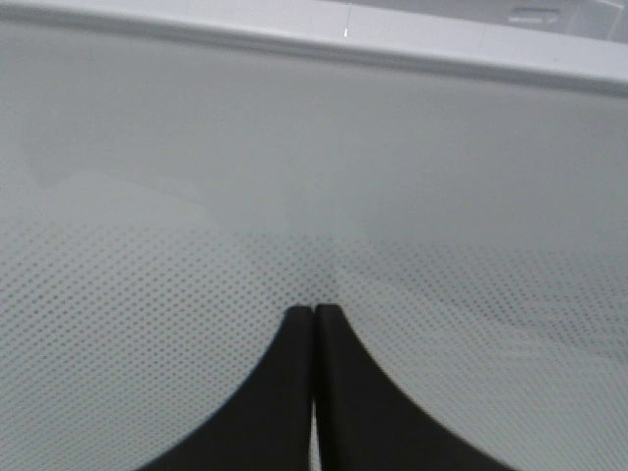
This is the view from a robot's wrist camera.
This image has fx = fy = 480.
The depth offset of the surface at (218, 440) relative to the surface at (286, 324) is -1.5 in.
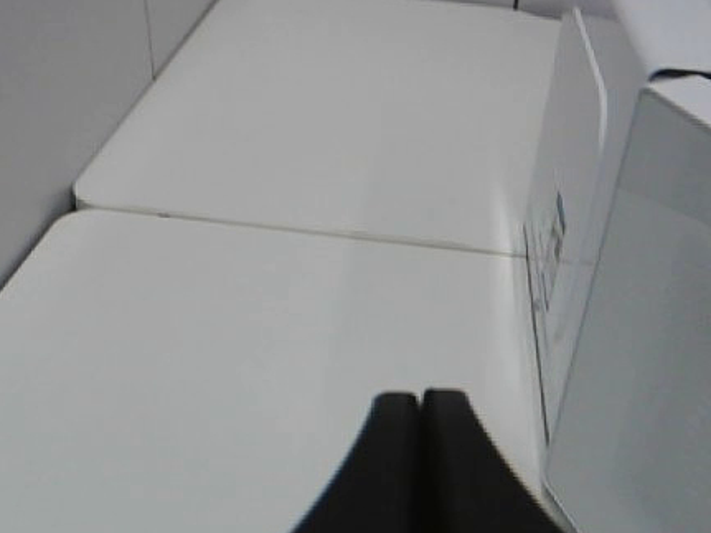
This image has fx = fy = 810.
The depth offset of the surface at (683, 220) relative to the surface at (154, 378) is -7.6 in.
